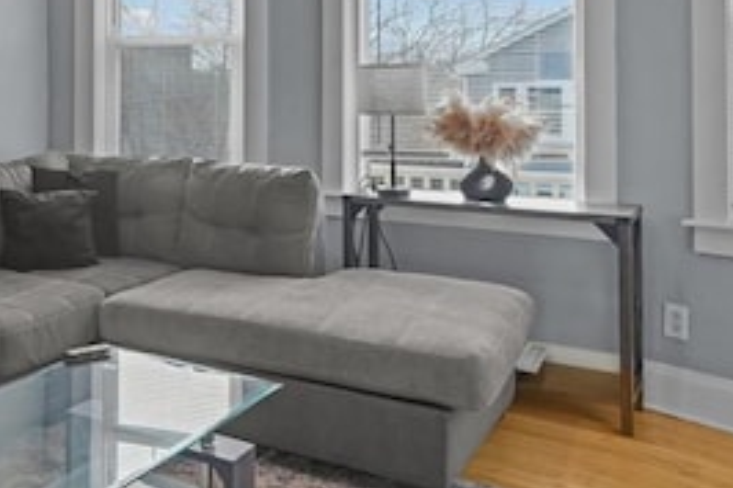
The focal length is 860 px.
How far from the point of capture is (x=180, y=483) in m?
2.39

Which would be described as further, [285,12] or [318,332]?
[285,12]

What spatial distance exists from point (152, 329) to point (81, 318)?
274 mm

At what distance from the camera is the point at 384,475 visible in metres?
2.83

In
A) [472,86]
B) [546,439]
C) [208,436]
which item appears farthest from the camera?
[472,86]

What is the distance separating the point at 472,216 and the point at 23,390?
2.35m

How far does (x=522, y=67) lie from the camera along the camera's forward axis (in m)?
4.05

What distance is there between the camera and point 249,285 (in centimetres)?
339

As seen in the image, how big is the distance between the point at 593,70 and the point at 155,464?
2.67 m

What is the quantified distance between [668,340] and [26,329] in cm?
249

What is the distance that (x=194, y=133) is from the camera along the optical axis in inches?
177

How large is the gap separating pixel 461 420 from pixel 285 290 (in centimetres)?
82

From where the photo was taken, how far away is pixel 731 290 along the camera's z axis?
3668 millimetres

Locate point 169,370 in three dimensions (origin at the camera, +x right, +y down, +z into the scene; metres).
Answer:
(-0.57, 0.36, 2.51)

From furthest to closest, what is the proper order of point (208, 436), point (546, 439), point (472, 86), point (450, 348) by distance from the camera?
point (472, 86), point (546, 439), point (450, 348), point (208, 436)

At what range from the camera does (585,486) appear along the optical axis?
3066mm

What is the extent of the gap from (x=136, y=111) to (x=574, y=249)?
89.3 inches

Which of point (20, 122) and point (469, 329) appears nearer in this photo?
point (469, 329)

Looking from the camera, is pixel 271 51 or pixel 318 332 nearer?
pixel 318 332

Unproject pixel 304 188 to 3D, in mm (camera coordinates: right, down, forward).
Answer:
(-264, -231, 3618)

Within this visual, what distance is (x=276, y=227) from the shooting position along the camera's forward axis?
3617 mm

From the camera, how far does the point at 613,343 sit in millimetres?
3963

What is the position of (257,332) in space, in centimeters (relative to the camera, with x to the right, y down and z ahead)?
(-37, 29, 293)
